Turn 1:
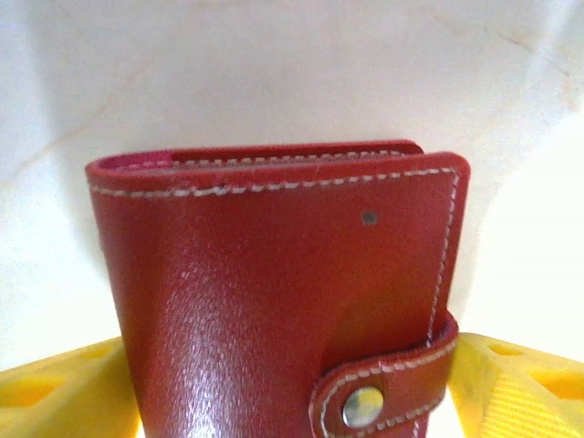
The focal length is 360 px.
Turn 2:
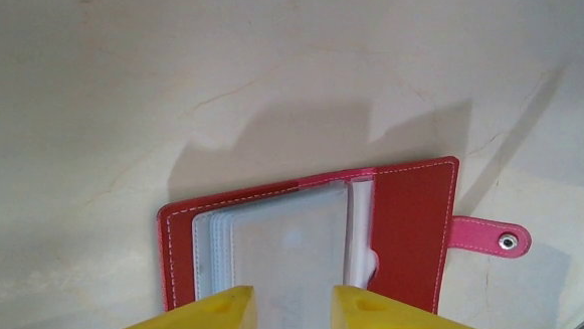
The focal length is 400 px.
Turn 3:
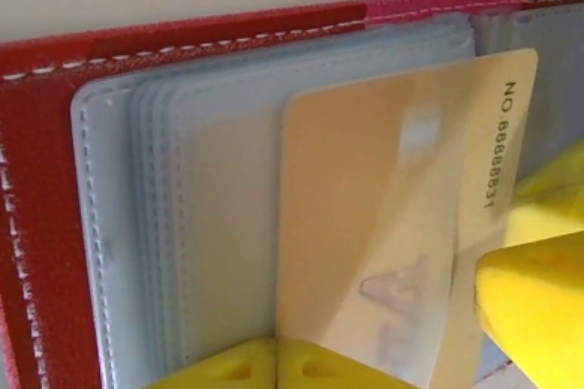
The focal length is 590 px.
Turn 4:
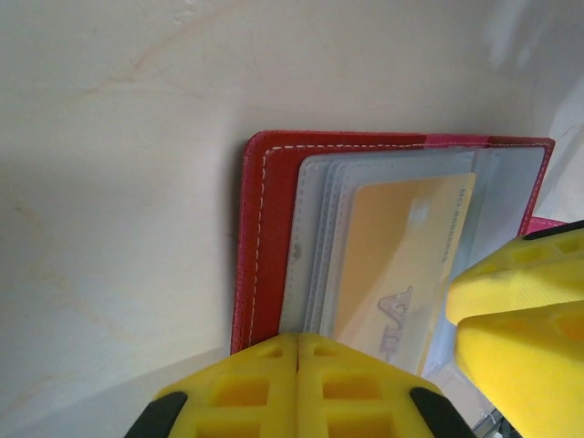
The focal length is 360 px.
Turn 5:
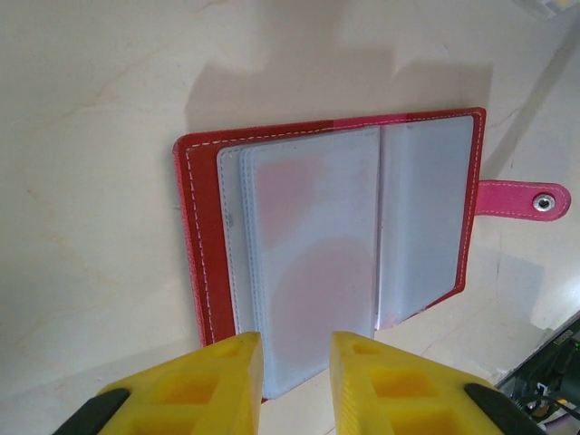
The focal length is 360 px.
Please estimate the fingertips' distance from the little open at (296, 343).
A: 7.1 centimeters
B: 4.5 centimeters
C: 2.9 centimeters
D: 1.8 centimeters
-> B: 4.5 centimeters
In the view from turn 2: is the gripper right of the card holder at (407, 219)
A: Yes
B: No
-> B: No
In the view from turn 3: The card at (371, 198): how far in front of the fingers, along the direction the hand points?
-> 1.2 centimeters
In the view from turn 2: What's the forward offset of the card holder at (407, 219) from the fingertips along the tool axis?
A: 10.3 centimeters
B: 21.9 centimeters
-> A: 10.3 centimeters
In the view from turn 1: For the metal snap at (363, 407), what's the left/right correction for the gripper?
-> 1.3 centimeters right
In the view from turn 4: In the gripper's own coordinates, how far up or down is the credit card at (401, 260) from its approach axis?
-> 1.6 centimeters up
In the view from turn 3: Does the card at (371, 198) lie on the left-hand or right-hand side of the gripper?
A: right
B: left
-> A: right
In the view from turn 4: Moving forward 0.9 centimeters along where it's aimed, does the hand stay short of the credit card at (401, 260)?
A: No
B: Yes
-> B: Yes
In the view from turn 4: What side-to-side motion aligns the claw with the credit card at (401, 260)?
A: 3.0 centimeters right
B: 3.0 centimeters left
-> A: 3.0 centimeters right
